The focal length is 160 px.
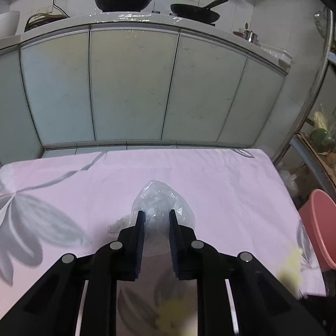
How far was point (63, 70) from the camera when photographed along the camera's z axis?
0.529 meters

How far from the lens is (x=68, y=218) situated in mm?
153

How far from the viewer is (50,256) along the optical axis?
0.385 ft

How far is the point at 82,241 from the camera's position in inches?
5.60

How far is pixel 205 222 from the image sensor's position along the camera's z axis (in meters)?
0.191

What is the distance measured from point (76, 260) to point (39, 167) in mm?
200

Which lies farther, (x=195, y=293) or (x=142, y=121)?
(x=142, y=121)

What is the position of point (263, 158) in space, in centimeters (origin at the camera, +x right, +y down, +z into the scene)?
(20.3, -2.3, 29.5)

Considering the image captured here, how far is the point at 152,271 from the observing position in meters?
0.139

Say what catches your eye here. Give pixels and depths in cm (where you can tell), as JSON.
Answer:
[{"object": "soft pink cloth", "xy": [222, 186], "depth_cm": 23.3}, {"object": "crumpled clear plastic bag", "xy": [158, 199]}]

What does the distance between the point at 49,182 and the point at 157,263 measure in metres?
0.171

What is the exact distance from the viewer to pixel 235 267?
6.0 centimetres

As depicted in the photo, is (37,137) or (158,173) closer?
(158,173)

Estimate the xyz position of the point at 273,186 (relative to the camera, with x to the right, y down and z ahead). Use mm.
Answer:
(197, 32, 248)

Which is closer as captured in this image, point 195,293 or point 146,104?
point 195,293

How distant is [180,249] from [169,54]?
0.786 m

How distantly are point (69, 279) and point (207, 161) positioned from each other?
24.4 cm

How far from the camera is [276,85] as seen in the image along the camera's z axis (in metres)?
0.780
